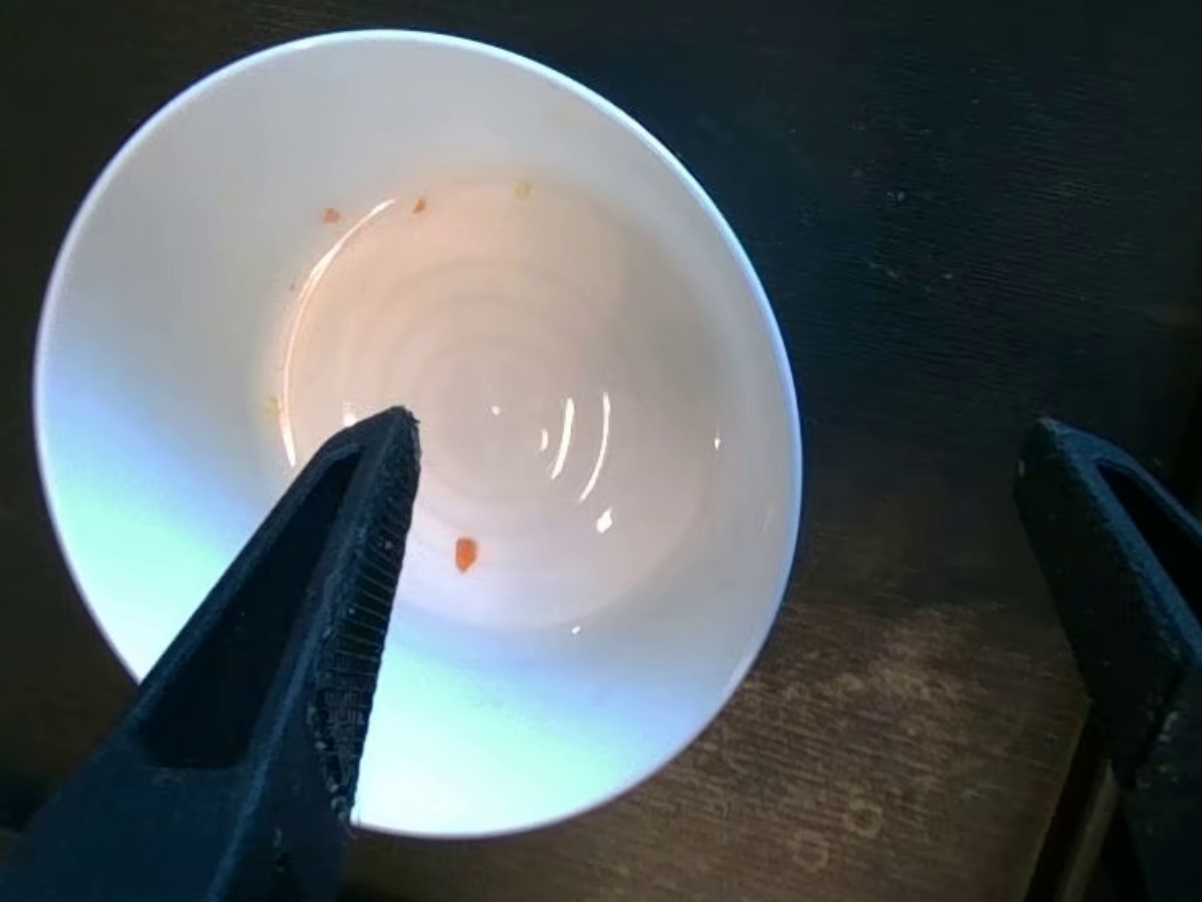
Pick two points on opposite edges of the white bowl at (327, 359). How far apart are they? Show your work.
True size ~ 13.0 cm
Opposite edges: (85, 198), (759, 646)
Size in pixels = sqrt((759 - 85)**2 + (646 - 198)**2) = 809 px
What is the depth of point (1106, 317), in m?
0.179
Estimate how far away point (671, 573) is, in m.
0.197
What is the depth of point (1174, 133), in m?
0.171
